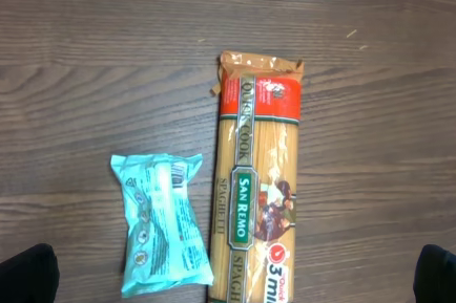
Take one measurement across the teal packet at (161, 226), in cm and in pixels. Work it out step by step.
Physical size ≈ 12.4 cm
Edges: (156, 154), (167, 289)
Size in the image = √((167 − 156)² + (289 − 154)²) = 135 px
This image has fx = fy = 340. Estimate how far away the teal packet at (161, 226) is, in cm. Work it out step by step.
Distance = focal length × physical size ÷ size in the image = 340 × 12.4 ÷ 135 = 31.2 cm
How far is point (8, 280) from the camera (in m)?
0.07
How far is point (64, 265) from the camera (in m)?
0.31
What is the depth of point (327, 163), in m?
0.39
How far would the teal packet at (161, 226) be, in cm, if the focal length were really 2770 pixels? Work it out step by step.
Distance = focal length × physical size ÷ size in the image = 2770 × 12.4 ÷ 135 = 254.4 cm
